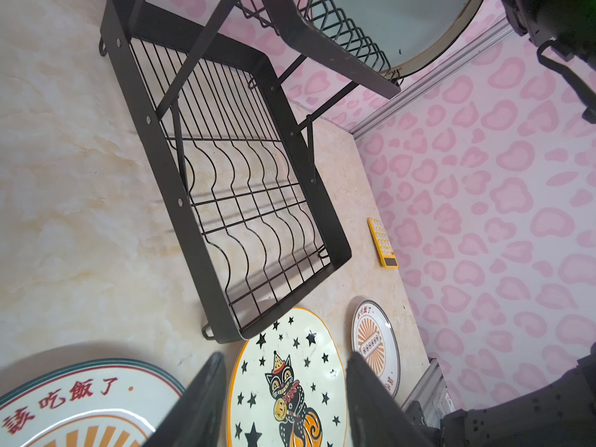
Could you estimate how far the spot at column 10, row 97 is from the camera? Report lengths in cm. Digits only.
23.2

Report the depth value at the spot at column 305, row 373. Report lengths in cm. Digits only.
38.0

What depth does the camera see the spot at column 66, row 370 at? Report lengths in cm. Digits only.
18.8

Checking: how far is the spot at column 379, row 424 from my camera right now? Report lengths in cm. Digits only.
6.4

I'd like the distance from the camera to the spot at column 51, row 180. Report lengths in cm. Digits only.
23.5

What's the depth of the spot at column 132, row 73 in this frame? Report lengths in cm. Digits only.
26.7

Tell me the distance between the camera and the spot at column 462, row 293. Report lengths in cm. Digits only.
73.7

